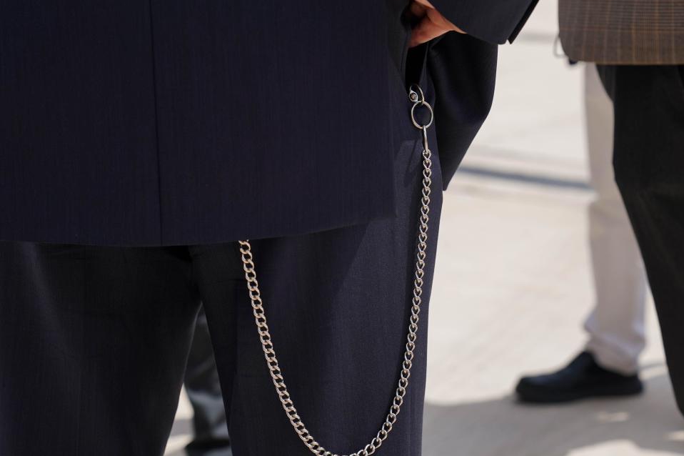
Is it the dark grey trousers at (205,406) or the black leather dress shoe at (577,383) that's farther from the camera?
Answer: The more distant is the black leather dress shoe.
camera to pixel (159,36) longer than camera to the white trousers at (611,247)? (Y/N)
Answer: N.
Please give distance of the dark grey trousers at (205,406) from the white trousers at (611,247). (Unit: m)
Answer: Roughly 0.99 m in a straight line.
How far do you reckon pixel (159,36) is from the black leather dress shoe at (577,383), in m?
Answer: Just about 1.83 m.
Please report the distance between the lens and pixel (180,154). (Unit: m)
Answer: It's 2.16 m away.
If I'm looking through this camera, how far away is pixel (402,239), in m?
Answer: Approximately 2.31 m.
